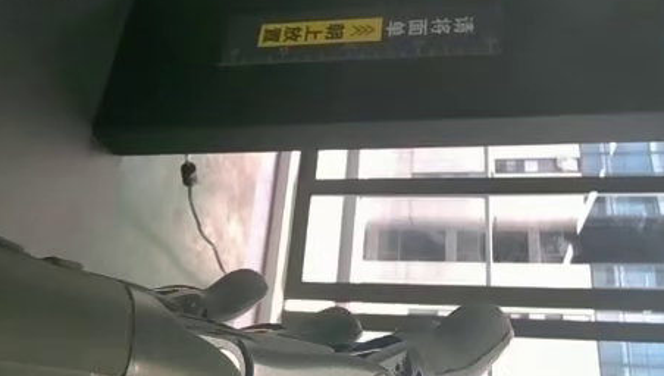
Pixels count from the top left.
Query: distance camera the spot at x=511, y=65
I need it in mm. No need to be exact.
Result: about 383 millimetres
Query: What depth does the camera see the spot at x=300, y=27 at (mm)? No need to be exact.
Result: about 433 millimetres
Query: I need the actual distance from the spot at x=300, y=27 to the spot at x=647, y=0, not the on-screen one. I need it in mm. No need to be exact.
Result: about 222 millimetres
